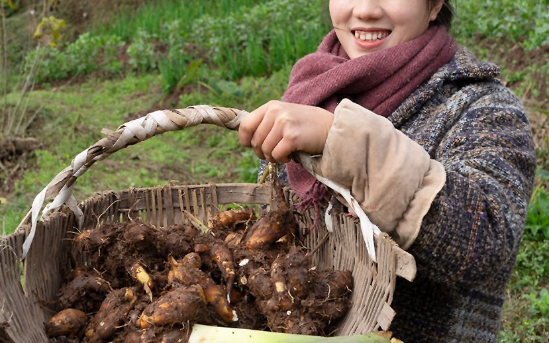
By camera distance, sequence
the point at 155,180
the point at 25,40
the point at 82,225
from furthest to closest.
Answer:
the point at 25,40, the point at 155,180, the point at 82,225

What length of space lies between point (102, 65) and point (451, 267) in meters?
6.24

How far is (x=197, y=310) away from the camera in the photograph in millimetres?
1247

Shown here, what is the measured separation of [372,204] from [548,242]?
6.70ft

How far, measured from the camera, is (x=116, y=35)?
7459 mm

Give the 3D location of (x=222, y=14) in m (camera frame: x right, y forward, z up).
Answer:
(-0.54, 6.81, 1.63)

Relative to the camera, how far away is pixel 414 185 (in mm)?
1206

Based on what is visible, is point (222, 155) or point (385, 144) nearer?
point (385, 144)

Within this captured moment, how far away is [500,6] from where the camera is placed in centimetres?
513

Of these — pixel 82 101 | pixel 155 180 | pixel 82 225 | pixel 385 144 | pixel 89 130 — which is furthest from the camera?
pixel 82 101

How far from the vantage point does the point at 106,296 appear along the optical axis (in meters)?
1.42

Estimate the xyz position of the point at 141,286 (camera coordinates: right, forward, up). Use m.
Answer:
(-0.29, 1.42, -0.25)

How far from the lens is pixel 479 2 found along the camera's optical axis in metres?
5.25

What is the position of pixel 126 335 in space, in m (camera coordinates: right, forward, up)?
(-0.29, 1.29, -0.32)

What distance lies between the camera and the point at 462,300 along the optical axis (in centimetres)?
150

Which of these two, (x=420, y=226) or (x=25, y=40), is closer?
(x=420, y=226)

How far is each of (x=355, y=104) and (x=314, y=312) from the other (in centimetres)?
41

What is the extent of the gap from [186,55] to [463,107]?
15.0 feet

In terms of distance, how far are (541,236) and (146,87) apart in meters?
3.88

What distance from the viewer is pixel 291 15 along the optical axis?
5.90m

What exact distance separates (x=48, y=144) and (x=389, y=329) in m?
3.90

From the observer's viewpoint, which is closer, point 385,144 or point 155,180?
point 385,144

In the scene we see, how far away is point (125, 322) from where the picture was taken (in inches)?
51.9
